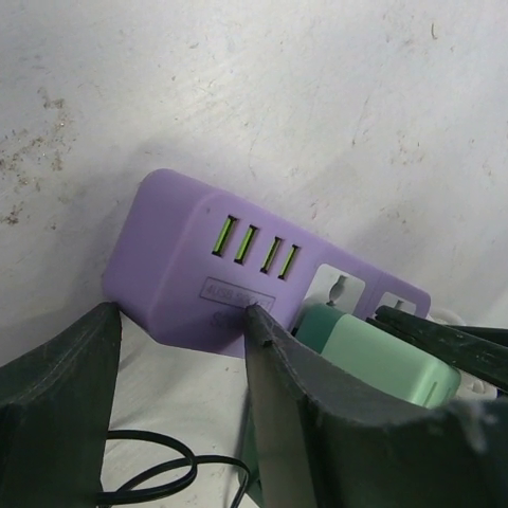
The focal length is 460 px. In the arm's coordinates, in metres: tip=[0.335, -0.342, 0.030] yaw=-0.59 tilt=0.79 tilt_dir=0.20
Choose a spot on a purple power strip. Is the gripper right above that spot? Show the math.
Purple power strip: pixel (184, 279)
Spot straight below the gripper: (180, 311)
Offset right in the picture ≈ -0.004 m
Offset up in the picture ≈ 0.015 m
Picture right, in the arm's axes = (cos(yaw), sin(yaw)) = (cos(-0.59), sin(-0.59)) = (0.831, -0.556)
Picture up, in the arm's axes = (-sin(yaw), cos(yaw)) = (0.556, 0.831)
Move = offset right × picture right + offset up × picture up = -0.004 × (0.831, -0.556) + 0.015 × (0.556, 0.831) = (0.005, 0.015) m
New position = tip + move = (0.335, -0.342) + (0.005, 0.015) = (0.340, -0.327) m
Distance to move = √(0.005² + 0.015²) = 0.016 m
Lined up (within 0.02 m)? 0.016 < 0.02, so yes
